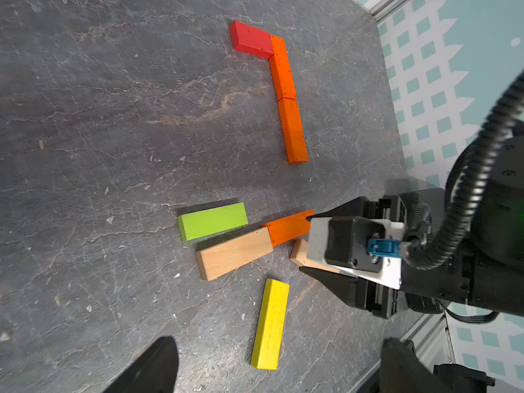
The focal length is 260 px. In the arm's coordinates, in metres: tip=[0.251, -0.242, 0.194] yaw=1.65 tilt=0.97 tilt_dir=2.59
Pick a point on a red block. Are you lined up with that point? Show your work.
Red block: pixel (250, 40)
Going straight down, the gripper lands at: (142, 311)
Offset right in the image: about 0.090 m
Offset up in the image: about 0.316 m
Image right, in the arm's axes = (cos(yaw), sin(yaw)) = (cos(1.65), sin(1.65)) = (-0.079, 0.997)
Image up, in the arm's axes = (-sin(yaw), cos(yaw)) = (-0.997, -0.079)
Move = offset right * image right + offset up * image up = 0.090 * (-0.079, 0.997) + 0.316 * (-0.997, -0.079) = (-0.322, 0.065) m
New position = tip + move = (0.251, -0.242) + (-0.322, 0.065) = (-0.071, -0.177) m
Distance to move = sqrt((-0.322)^2 + 0.065^2) = 0.328 m
Lined up (within 0.02 m)? 0.328 >= 0.02, so no
